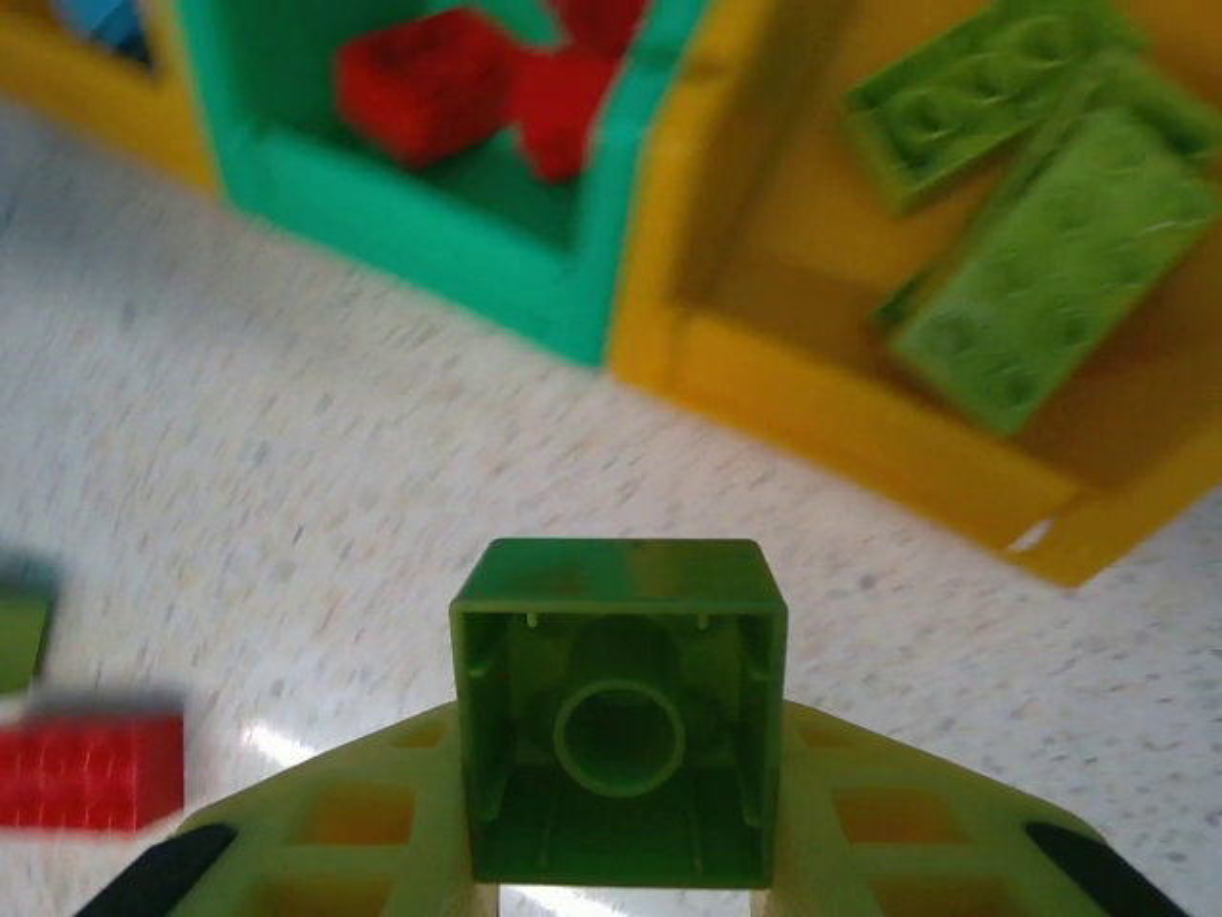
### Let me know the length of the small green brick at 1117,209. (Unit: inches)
2.5 inches.

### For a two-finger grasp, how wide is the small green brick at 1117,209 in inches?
1.3 inches.

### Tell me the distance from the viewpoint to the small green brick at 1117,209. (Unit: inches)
5.9 inches.

